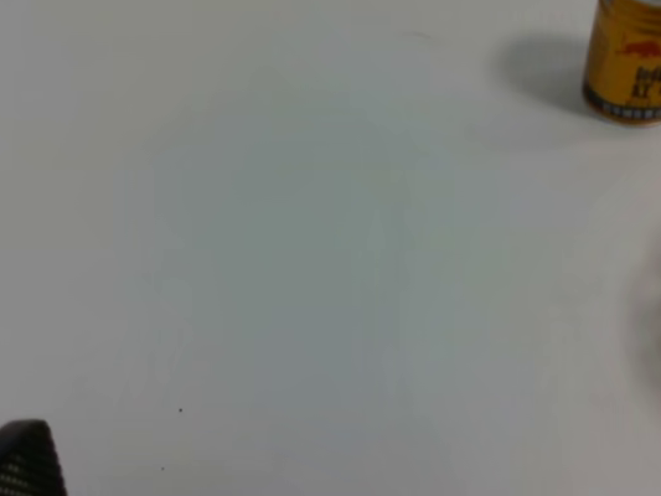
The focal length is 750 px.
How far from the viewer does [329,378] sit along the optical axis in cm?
36.4

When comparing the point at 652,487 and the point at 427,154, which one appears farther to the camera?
the point at 427,154

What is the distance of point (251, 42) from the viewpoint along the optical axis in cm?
53.8

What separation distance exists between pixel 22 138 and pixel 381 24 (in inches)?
10.05

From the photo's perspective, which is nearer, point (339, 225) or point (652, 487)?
point (652, 487)

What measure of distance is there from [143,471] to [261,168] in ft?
0.62

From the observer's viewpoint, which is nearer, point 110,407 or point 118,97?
point 110,407

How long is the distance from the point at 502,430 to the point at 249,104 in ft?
0.88

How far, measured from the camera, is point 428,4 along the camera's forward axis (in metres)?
0.55

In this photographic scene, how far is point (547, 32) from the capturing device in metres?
0.51

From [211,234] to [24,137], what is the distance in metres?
0.16

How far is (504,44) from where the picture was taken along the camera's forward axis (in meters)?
0.51

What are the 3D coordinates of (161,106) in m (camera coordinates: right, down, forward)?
(-0.112, -0.095, 0.504)

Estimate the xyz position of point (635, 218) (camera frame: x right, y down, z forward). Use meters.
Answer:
(0.164, -0.016, 0.404)

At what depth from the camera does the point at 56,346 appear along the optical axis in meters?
0.39

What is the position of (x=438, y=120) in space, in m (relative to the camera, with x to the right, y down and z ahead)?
(0.067, -0.080, 0.468)

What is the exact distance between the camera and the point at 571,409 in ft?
1.12

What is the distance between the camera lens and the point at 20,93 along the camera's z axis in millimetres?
527

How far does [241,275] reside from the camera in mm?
408

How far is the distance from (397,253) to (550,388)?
106 millimetres

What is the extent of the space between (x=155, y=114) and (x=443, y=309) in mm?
240
